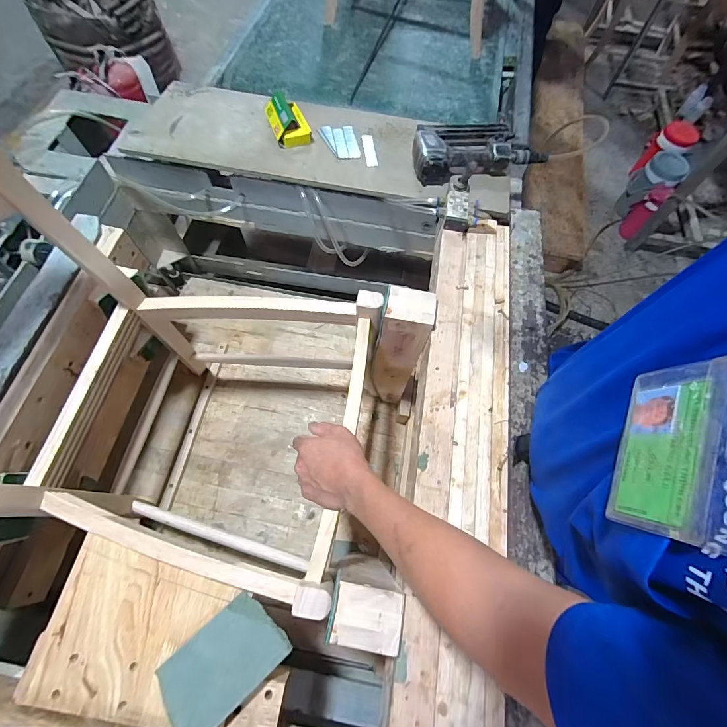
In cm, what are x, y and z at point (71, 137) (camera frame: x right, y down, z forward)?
(-80.5, -62.4, 100.5)

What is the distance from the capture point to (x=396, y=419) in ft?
3.28

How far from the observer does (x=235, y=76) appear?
43.00 inches

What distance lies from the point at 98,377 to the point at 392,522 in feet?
1.75

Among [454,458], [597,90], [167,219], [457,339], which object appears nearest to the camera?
[454,458]

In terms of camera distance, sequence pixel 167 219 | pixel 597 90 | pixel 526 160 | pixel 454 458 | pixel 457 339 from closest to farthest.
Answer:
pixel 454 458 → pixel 457 339 → pixel 526 160 → pixel 167 219 → pixel 597 90

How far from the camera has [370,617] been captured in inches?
17.30

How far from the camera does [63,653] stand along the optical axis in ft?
1.52

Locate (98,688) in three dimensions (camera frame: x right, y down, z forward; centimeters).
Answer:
(-31.1, 38.1, 45.3)

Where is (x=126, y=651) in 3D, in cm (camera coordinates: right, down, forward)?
(-28.7, 34.9, 46.6)

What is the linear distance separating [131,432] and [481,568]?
88.2cm

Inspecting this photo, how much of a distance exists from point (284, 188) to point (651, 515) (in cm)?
83.4

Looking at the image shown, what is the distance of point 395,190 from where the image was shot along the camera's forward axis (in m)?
0.75

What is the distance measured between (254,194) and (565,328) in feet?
4.42

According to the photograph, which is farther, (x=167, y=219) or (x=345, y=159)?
(x=167, y=219)

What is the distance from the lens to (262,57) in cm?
113.2

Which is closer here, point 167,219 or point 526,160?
point 526,160

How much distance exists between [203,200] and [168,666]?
87.9 cm

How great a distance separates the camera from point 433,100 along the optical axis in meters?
1.05

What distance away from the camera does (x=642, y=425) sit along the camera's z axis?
0.24 m

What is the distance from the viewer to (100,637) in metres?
0.47

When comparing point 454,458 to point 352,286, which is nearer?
point 454,458

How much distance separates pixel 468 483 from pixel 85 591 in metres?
0.52
